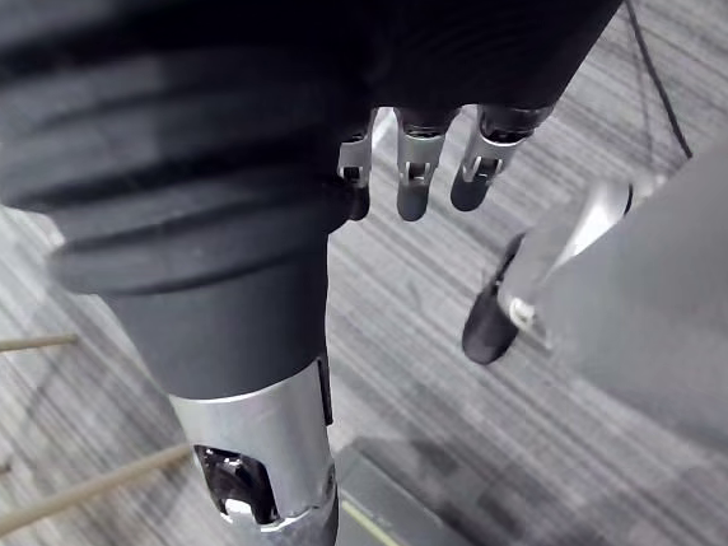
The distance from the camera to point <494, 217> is 566 millimetres.
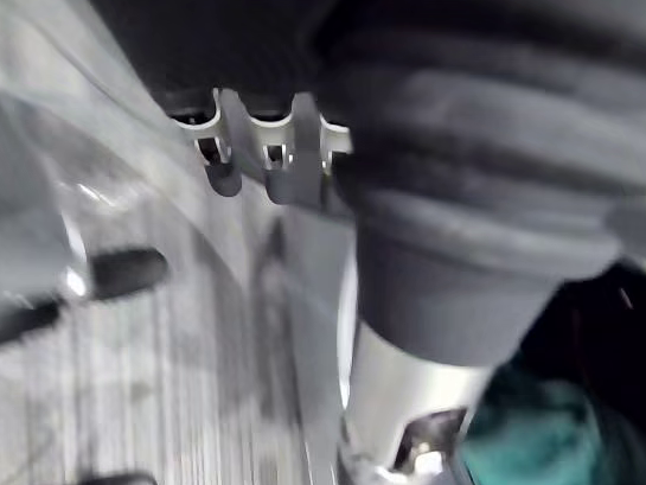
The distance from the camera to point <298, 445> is 581 millimetres.
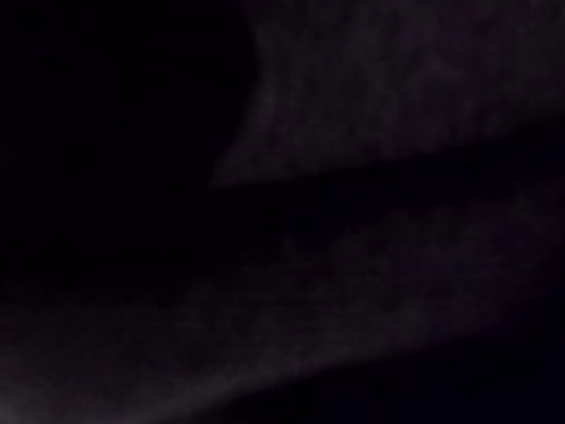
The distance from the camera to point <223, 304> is 59 millimetres.
